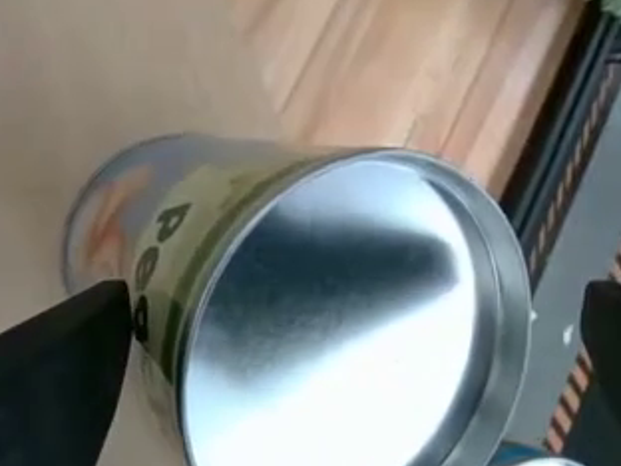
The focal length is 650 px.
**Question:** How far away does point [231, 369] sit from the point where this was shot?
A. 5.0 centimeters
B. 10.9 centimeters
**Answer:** B

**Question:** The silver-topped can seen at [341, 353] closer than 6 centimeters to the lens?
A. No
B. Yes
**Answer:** A

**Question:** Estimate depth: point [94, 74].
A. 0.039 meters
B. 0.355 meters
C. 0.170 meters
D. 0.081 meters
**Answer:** C

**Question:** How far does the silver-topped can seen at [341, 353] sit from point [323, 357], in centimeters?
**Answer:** 0.4 centimeters

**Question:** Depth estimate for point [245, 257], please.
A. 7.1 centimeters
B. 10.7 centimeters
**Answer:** B

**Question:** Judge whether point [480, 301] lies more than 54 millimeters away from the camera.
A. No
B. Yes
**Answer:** B

